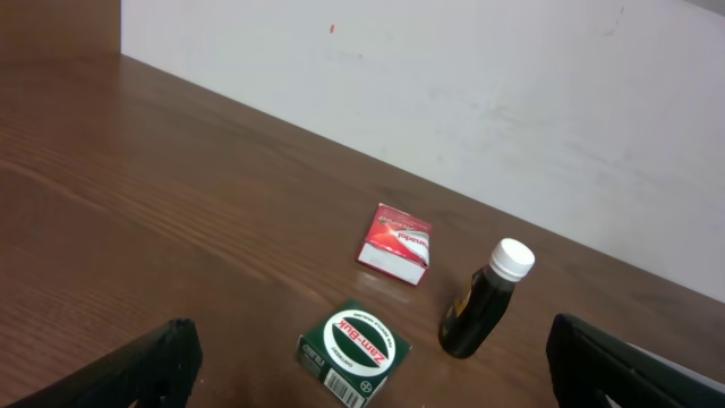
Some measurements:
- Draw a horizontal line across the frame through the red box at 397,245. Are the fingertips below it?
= yep
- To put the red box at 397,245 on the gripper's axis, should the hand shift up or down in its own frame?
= down
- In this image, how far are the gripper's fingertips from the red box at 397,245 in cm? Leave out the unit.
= 27.9
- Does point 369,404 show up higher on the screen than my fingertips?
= nope
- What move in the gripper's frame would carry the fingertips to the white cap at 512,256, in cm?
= 11.1 right, then 8.5 down, then 16.1 forward
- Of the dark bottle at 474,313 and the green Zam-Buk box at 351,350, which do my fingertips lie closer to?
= green Zam-Buk box
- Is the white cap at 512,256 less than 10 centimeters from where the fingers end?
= nope
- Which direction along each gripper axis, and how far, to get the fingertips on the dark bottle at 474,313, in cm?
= 8.8 right, then 13.9 down, then 15.9 forward
